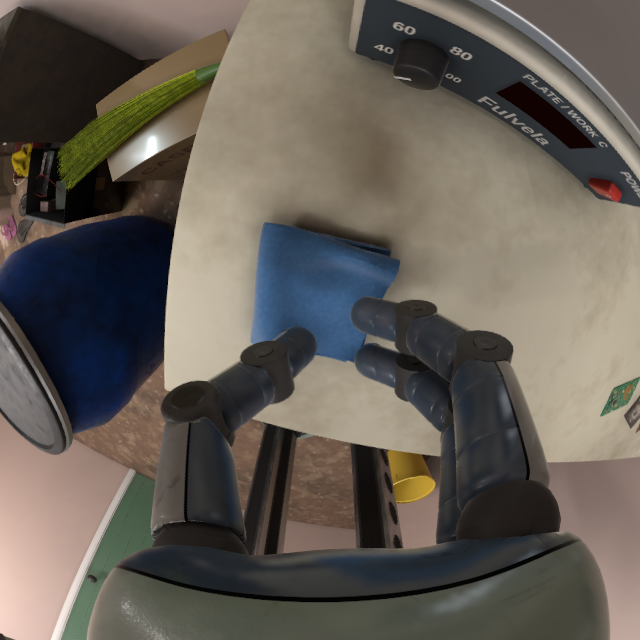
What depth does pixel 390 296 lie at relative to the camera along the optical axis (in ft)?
0.561

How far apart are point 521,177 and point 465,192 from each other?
0.045 metres

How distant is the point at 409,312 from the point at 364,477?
0.691 meters

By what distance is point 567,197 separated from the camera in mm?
134

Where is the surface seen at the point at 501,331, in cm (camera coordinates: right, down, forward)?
(13.1, 0.8, 17.9)

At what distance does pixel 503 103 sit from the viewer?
9.6cm

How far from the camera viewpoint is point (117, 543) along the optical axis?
1.213 m

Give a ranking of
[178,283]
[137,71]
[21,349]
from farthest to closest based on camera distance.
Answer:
[137,71]
[21,349]
[178,283]

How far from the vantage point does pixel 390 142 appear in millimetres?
133

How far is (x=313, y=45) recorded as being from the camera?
108mm

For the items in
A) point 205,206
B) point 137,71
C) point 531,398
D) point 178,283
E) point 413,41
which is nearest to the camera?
point 413,41

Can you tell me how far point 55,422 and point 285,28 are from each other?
0.667 metres

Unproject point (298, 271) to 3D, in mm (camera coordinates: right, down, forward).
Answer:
(-12, -26, 153)

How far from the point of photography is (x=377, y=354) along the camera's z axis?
0.395ft

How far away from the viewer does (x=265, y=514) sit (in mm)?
678

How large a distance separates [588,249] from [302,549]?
7.966 feet

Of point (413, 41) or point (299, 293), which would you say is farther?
point (299, 293)

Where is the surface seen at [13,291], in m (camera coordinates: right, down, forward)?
(-0.611, -0.057, 0.335)

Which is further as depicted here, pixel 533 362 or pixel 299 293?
pixel 533 362

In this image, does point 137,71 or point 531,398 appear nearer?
point 531,398

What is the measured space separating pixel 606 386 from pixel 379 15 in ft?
1.263

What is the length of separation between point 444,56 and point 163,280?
0.809 metres

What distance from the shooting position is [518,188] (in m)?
0.137
